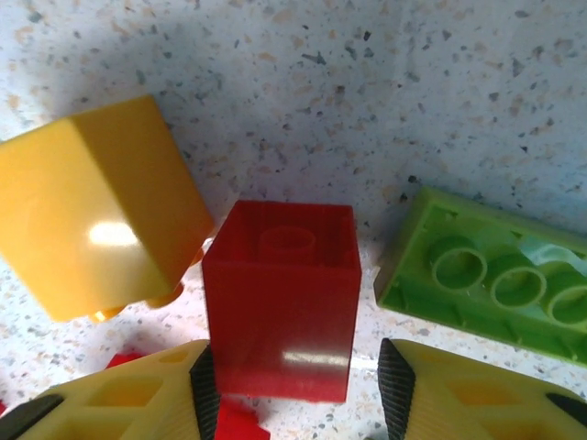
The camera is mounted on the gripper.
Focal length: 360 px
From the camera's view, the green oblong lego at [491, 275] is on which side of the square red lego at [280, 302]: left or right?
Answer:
right
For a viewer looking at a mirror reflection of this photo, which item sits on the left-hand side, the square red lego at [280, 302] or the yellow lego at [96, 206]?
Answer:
the square red lego
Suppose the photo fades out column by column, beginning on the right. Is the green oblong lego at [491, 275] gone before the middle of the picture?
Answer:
yes
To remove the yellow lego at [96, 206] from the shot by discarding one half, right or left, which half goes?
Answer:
left
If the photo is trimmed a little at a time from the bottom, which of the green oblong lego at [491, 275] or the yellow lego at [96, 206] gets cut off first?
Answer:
the green oblong lego
